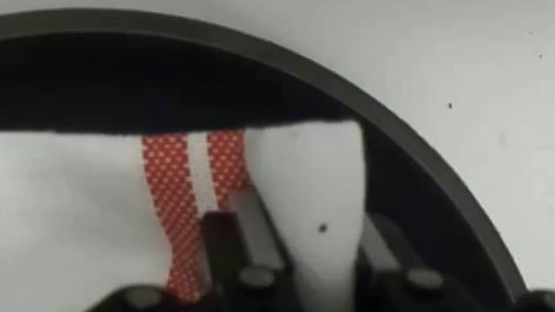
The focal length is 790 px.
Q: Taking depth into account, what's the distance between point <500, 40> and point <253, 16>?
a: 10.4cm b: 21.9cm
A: a: 10.4cm
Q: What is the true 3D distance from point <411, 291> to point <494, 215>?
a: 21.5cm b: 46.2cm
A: a: 21.5cm
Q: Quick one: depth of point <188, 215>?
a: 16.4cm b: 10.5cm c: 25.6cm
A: a: 16.4cm
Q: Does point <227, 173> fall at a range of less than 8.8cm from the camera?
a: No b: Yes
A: a: No
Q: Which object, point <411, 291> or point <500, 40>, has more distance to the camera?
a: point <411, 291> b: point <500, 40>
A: b: point <500, 40>
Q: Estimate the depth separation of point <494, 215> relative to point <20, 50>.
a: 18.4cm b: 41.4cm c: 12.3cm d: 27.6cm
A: c: 12.3cm
